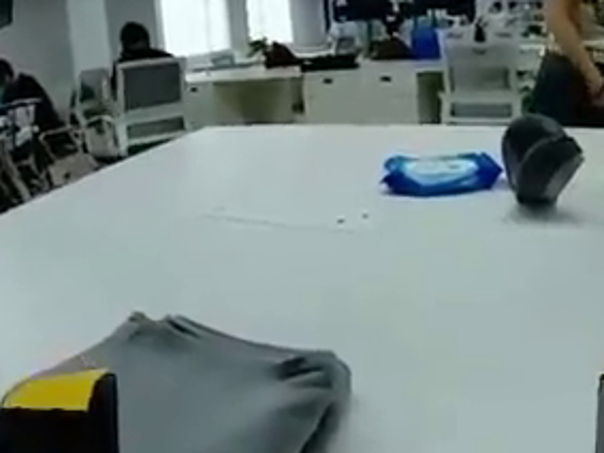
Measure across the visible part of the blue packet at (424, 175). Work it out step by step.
Real size ≈ 17.9 cm
Opposite edges: (382, 178), (500, 171)
Size in pixels = sqrt((500 - 382)^2 + (178 - 171)^2) = 118 px
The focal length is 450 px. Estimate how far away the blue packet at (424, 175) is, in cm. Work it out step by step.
Depth = focal length * real size / size in pixels = 450 * 17.9 / 118 = 68.3 cm
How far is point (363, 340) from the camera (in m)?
0.352
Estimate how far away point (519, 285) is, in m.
0.404
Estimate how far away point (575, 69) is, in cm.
110.0
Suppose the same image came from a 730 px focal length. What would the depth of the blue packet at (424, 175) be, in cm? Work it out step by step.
Depth = focal length * real size / size in pixels = 730 * 17.9 / 118 = 110.7 cm
